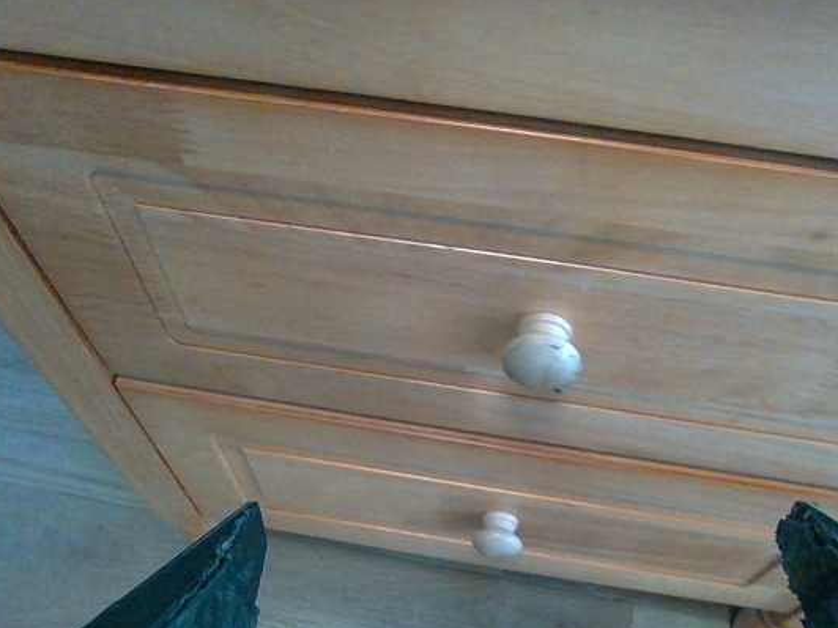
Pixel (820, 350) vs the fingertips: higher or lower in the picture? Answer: higher
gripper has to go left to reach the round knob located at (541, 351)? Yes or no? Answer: no
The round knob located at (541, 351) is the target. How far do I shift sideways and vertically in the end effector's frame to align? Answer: right by 1.6 cm, down by 2.1 cm
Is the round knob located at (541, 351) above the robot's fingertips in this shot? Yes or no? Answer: yes
